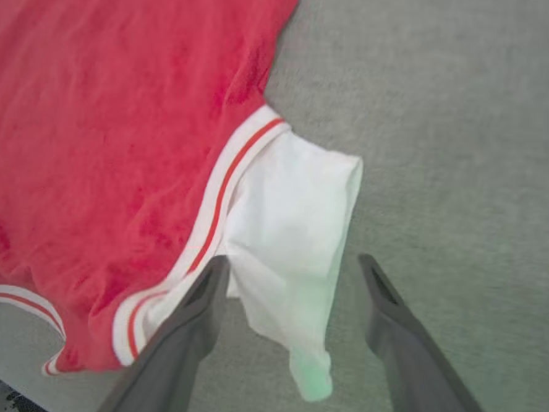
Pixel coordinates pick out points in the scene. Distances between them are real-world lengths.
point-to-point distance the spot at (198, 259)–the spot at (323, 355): 8 cm.
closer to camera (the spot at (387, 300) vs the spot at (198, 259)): The spot at (387, 300).
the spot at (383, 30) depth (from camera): 18 cm.
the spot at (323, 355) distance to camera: 15 cm.
